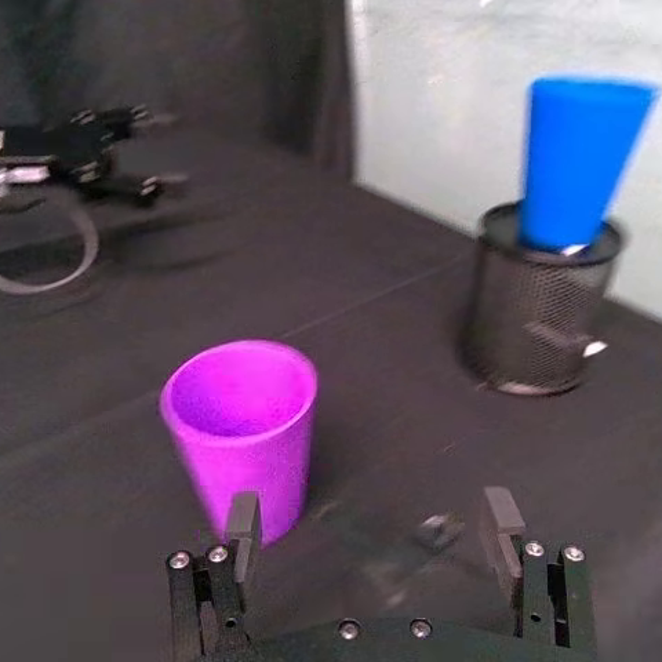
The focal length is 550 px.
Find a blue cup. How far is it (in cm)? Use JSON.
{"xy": [585, 120], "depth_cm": 26.1}
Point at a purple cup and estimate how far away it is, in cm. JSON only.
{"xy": [239, 400], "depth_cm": 26.3}
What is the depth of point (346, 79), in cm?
98.0
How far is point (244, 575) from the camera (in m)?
0.135
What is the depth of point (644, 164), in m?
0.631
